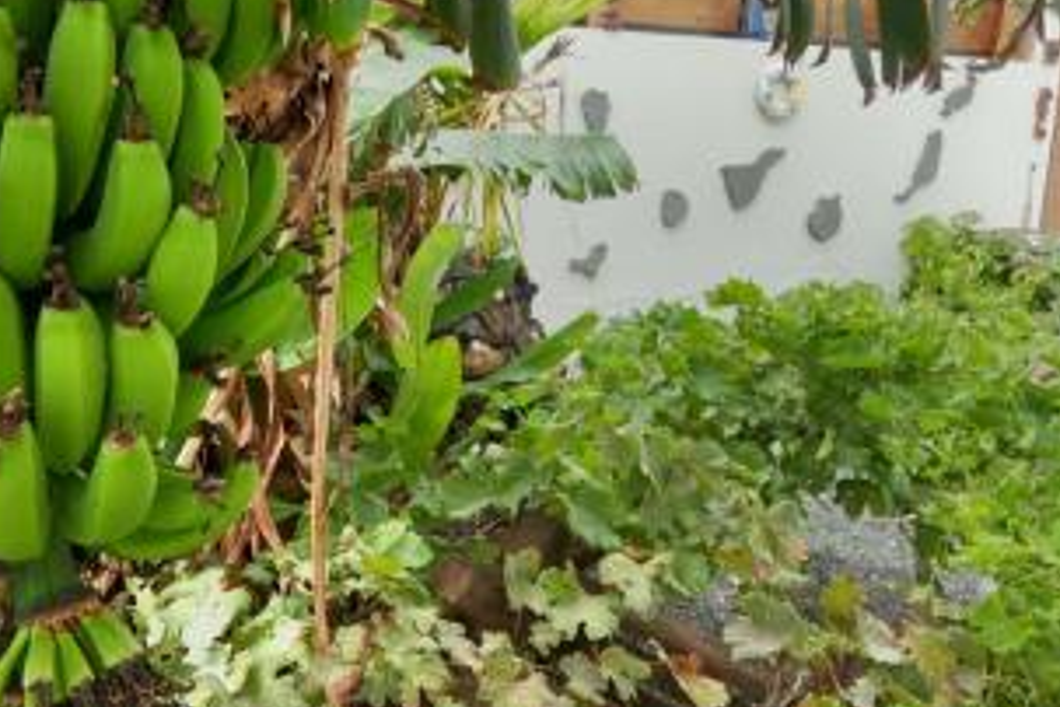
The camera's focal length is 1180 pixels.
- Work out how far the large green leaf at (x=533, y=162) is from the camera's viewpoint. Report lengths in meters.
- 2.98m
